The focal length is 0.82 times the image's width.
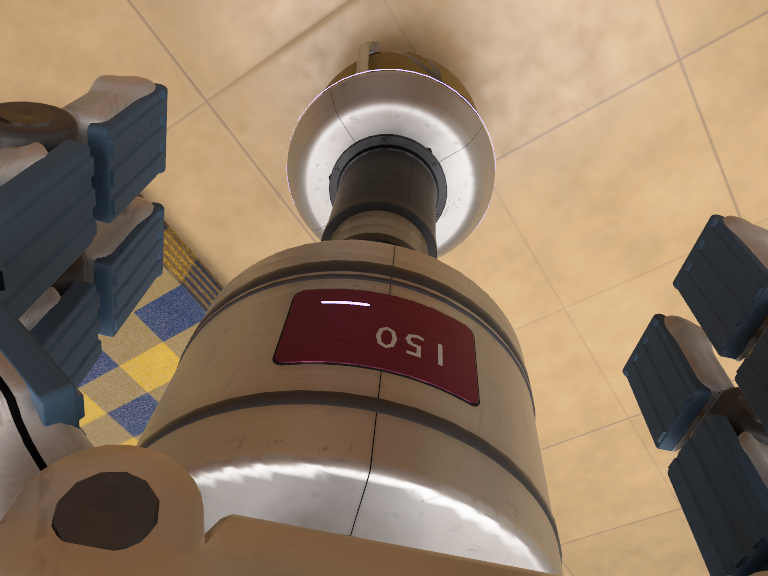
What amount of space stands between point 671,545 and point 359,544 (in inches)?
95.84

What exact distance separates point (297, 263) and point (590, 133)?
1044 millimetres

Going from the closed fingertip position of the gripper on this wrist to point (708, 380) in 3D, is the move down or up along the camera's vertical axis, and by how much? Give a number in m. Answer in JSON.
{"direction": "down", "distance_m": 0.030}

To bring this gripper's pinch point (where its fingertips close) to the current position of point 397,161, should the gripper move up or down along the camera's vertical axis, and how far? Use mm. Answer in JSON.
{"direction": "up", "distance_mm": 182}

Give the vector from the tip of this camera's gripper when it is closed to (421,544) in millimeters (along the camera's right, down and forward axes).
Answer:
(14, 165, 232)

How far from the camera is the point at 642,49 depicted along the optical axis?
1.283 meters

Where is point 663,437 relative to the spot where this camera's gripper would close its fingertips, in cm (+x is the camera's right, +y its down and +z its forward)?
(5.4, 4.4, -0.7)

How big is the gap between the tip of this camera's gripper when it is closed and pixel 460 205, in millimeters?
934

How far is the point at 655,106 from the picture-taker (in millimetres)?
1343

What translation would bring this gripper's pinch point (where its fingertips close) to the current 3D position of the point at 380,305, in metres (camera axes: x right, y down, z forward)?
(-0.011, 0.024, 0.330)

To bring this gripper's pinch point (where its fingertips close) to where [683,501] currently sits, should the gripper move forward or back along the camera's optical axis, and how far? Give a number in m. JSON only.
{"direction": "back", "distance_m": 0.020}

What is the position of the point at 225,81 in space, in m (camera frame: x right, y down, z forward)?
(-0.346, -0.450, 1.377)

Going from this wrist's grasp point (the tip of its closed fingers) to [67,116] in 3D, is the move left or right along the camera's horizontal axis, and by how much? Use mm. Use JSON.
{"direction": "left", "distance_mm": 62}

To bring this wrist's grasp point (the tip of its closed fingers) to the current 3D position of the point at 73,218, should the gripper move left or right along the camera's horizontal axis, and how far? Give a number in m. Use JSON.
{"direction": "left", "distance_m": 0.059}

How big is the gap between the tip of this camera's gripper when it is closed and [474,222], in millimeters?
972

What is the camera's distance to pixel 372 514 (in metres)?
0.368

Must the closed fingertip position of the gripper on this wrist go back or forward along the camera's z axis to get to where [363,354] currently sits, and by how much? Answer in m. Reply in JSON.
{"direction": "forward", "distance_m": 0.279}

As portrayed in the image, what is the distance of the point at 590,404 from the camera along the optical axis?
180.9 centimetres

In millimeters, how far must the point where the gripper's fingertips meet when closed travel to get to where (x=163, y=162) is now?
60

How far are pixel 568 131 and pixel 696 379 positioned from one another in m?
1.344
